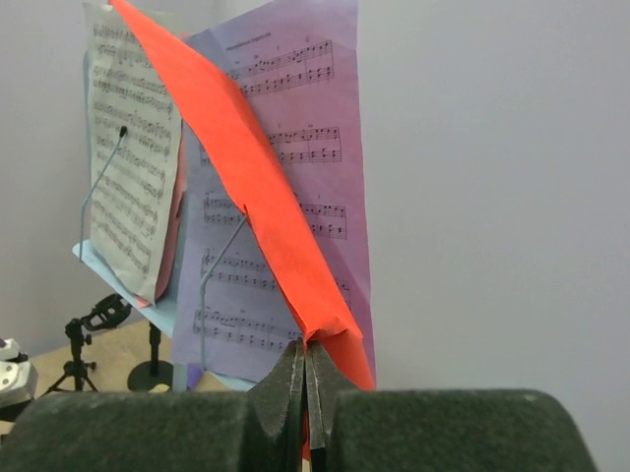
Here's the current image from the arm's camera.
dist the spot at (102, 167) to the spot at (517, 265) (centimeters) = 57
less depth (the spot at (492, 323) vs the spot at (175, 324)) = spot at (175, 324)
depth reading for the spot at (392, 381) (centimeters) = 79
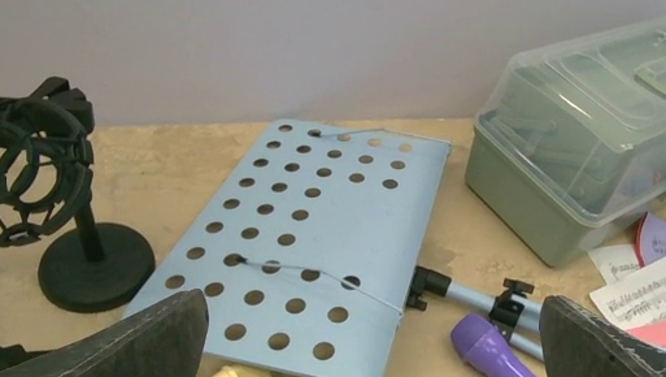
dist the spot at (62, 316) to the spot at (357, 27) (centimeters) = 48
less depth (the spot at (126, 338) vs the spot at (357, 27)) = spot at (126, 338)
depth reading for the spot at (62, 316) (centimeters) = 58
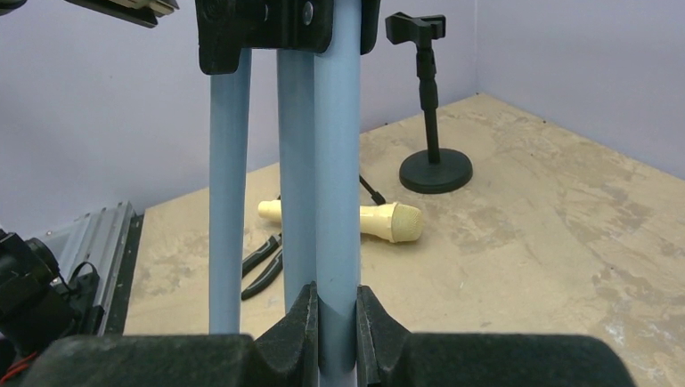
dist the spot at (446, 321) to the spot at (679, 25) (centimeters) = 42
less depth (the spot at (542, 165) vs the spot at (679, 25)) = spot at (679, 25)
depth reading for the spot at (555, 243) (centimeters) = 43
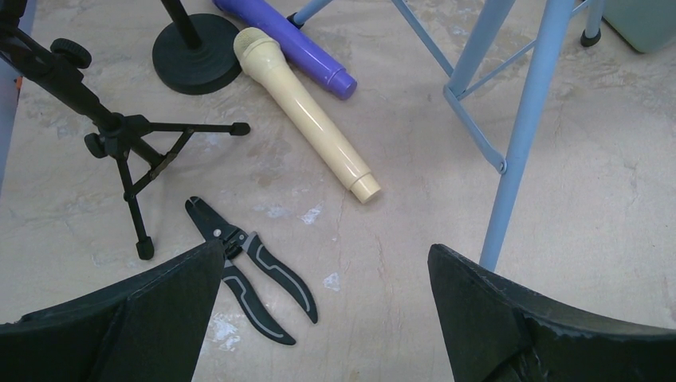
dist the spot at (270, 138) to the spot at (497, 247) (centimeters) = 25
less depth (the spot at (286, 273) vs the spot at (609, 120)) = spot at (286, 273)
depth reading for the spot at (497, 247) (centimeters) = 27
